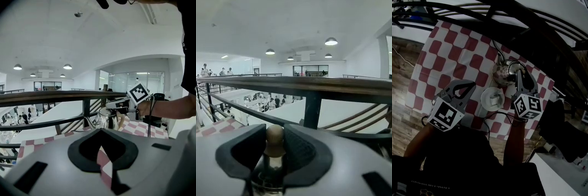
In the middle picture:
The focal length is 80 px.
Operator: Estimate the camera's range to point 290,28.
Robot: Estimated at 323.9cm.
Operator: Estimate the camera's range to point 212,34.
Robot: Estimated at 176.0cm.
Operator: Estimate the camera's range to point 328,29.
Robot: Estimated at 321.3cm.
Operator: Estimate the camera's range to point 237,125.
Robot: Estimated at 42.6cm.
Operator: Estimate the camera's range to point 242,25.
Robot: Estimated at 236.2cm.
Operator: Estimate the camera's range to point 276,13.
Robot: Estimated at 223.3cm.
